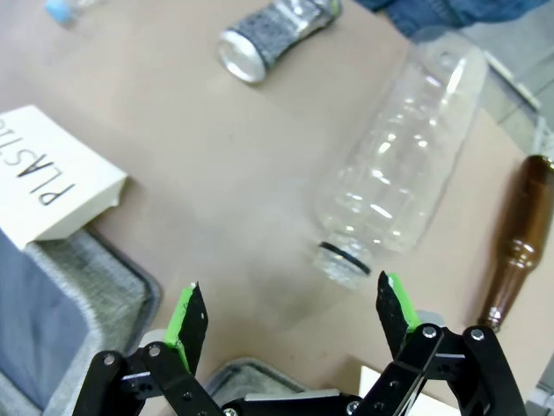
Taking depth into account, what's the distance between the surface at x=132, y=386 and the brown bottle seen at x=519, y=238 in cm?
roughly 31.7 cm
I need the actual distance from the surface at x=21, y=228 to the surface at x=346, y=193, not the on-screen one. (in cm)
roughly 23.5 cm
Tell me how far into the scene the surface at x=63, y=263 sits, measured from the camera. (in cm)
roughly 15.4 cm
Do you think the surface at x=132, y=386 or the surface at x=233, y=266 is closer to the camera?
the surface at x=132, y=386
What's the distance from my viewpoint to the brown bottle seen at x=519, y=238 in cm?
roughly 24.1 cm
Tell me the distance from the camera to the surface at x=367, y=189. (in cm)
roughly 26.4 cm
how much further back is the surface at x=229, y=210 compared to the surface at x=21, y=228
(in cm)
roughly 11.3 cm
